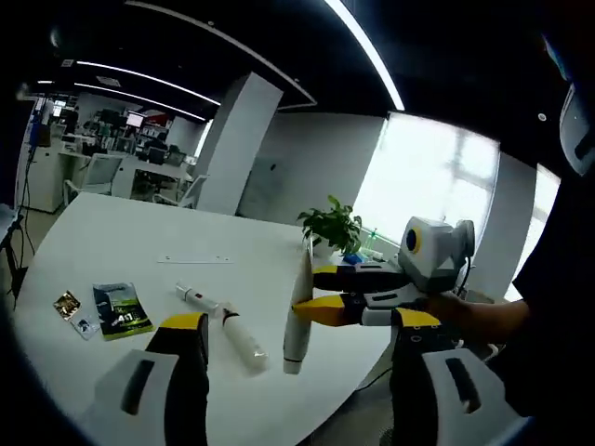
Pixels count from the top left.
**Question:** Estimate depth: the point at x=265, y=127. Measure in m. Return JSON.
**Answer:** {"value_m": 2.95}

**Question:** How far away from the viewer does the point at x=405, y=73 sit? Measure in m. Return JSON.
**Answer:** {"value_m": 1.60}

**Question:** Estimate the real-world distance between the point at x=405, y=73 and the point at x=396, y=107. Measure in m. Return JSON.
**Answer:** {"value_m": 0.51}

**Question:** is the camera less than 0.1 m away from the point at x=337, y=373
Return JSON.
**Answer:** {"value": false}

